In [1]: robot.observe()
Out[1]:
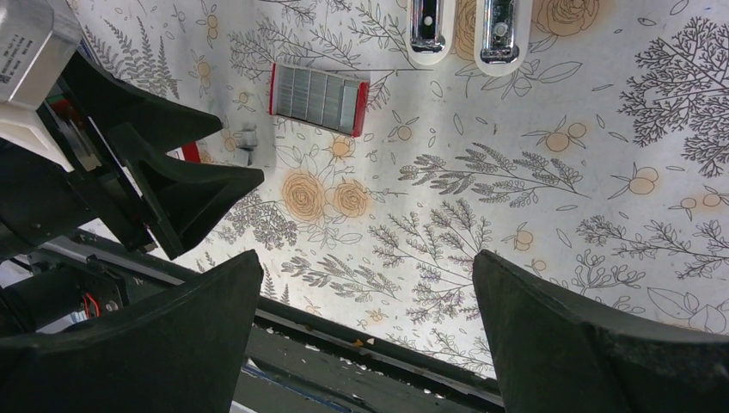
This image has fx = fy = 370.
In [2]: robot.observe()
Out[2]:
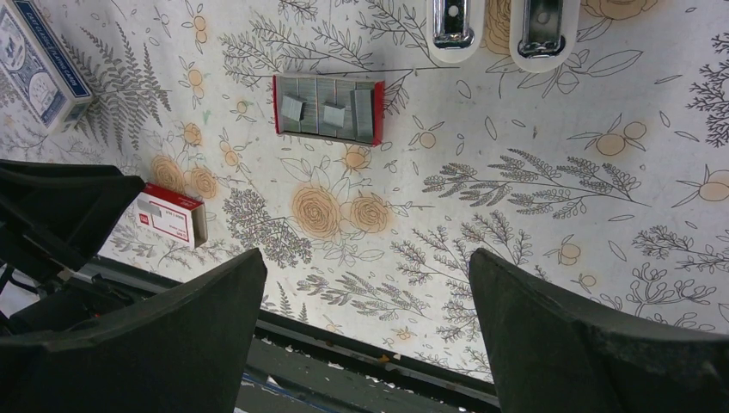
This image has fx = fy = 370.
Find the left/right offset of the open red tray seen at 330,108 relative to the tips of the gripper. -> Left: 2.2cm.
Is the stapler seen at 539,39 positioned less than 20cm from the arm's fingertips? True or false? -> True.
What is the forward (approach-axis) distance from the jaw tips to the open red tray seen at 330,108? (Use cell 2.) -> Approximately 10.3cm.
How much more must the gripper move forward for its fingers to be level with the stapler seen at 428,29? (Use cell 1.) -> Approximately 12.3cm.
